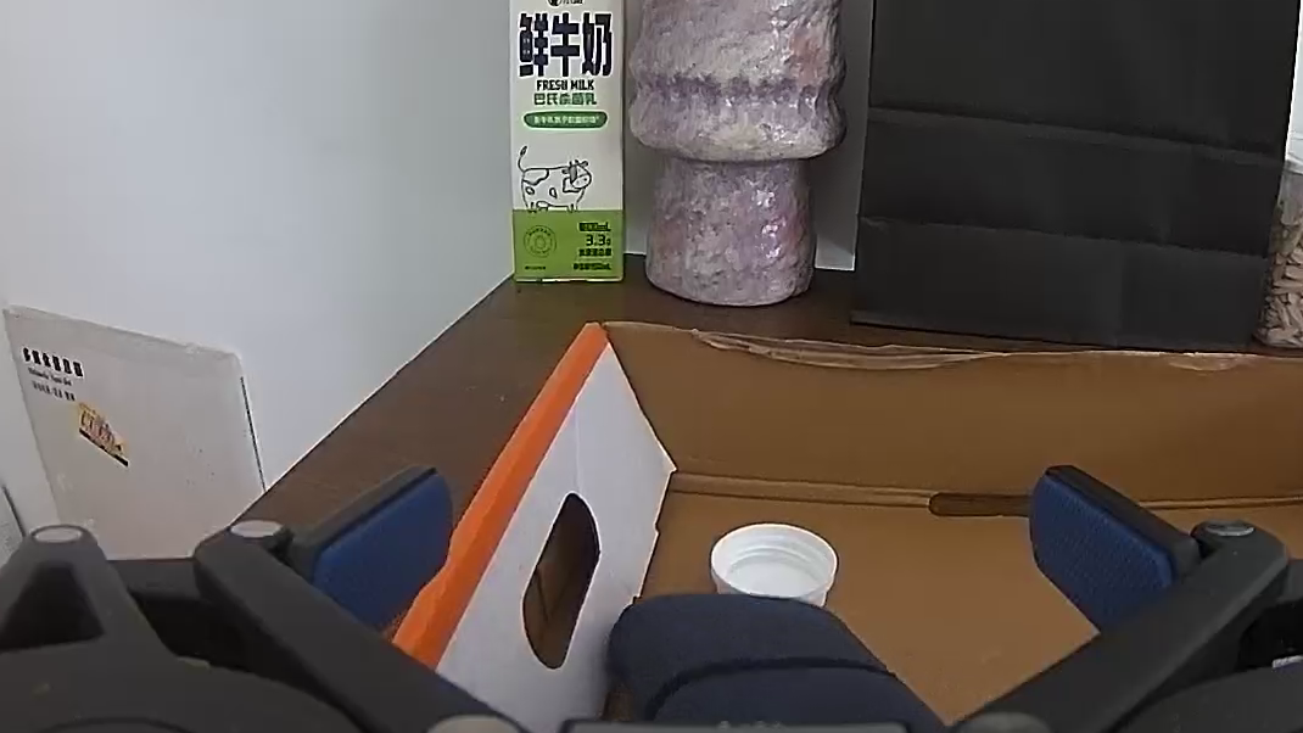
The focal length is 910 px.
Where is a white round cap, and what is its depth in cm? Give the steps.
Location: (772, 558)
Endpoints: (711, 551), (836, 570)
Size in pixels = sqrt((836 - 711)^2 + (570 - 551)^2) = 126 px
True size: about 4.3 cm
Distance from the camera = focal length * true size / size in pixels = 910 * 4.3 / 126 = 31.1 cm
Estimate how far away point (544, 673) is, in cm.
21.4
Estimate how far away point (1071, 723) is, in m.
0.060
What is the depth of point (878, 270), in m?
0.536
